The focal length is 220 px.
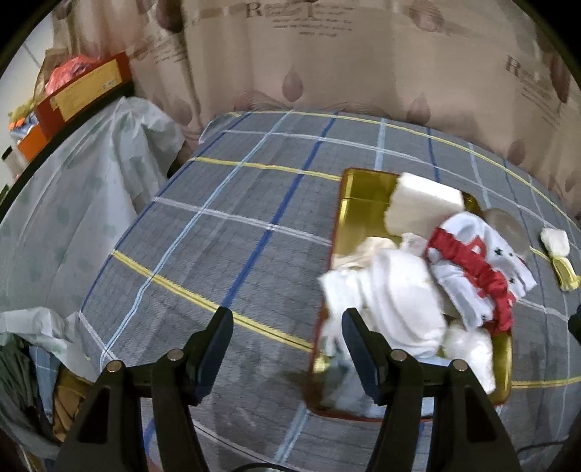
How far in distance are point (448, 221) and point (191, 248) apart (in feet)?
0.90

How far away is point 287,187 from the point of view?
0.29 meters

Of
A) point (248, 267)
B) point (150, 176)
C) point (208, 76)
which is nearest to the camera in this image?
point (248, 267)

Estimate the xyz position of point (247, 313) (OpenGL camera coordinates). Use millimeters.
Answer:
(-36, -58, -196)

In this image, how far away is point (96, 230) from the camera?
510 mm

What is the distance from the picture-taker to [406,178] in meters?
0.19

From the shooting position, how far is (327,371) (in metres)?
0.12

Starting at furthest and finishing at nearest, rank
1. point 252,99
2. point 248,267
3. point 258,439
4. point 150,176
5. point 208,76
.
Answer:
1. point 150,176
2. point 252,99
3. point 208,76
4. point 248,267
5. point 258,439

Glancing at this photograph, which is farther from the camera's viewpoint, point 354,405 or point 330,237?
point 330,237

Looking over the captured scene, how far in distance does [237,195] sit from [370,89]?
14.07 inches

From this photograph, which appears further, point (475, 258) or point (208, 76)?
point (208, 76)

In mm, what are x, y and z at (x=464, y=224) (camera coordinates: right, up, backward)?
(168, 24, -160)

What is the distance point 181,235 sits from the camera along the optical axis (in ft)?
0.85

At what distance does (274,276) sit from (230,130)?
0.36 meters

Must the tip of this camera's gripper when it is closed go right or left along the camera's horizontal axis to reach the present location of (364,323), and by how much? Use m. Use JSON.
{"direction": "right", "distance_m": 0.036}

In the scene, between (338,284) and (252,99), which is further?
(252,99)

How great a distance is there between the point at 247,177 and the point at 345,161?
0.15 metres

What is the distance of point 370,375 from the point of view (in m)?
0.07

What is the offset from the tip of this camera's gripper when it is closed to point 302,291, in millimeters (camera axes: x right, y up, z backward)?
(15, -4, -75)

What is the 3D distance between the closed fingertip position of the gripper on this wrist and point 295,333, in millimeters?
65

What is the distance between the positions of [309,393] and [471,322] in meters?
0.14

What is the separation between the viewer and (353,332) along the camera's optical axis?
96mm

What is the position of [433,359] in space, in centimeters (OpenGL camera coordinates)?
(11.0, -8.2, -12.6)

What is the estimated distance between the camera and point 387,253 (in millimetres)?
148

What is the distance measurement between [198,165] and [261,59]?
30.6 cm

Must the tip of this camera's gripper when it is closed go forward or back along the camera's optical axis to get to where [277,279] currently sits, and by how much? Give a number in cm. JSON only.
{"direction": "forward", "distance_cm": 8.4}

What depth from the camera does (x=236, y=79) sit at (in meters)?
0.41
